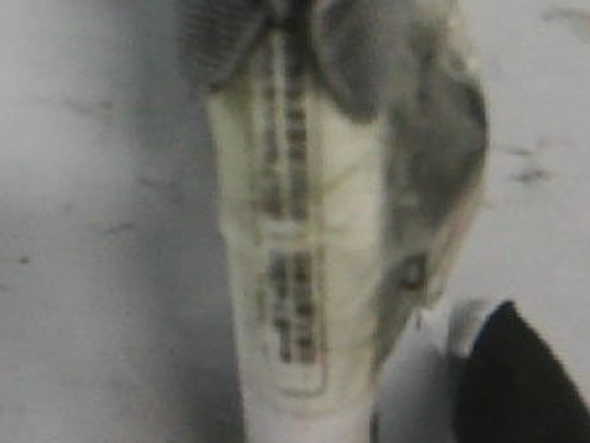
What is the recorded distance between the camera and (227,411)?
0.425 ft

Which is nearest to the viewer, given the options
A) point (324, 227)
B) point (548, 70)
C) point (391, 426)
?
point (324, 227)

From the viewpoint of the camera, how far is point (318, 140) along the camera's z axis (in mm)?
76

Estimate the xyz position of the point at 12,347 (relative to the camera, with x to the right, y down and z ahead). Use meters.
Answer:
(-0.038, 0.017, 0.126)

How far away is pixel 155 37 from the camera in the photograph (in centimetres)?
10.1

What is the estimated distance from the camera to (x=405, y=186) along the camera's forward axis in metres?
0.092

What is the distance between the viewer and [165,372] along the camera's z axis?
0.127 meters

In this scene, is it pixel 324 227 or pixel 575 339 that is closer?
pixel 324 227

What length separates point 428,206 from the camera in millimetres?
97

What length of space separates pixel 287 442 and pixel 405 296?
19 millimetres

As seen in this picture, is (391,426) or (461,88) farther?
(391,426)

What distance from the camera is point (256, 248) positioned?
8.3 cm

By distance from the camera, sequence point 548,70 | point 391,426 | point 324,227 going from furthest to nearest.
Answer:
1. point 391,426
2. point 548,70
3. point 324,227

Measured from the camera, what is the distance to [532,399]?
9.8 cm

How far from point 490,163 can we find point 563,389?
2.5 cm

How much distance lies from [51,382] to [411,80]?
6.8cm

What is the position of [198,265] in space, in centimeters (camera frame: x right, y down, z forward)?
(-1.2, 0.6, 11.7)

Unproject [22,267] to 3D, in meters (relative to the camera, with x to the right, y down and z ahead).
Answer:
(-0.035, 0.006, 0.119)

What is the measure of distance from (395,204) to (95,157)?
0.126 feet

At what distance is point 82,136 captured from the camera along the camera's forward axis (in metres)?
0.108
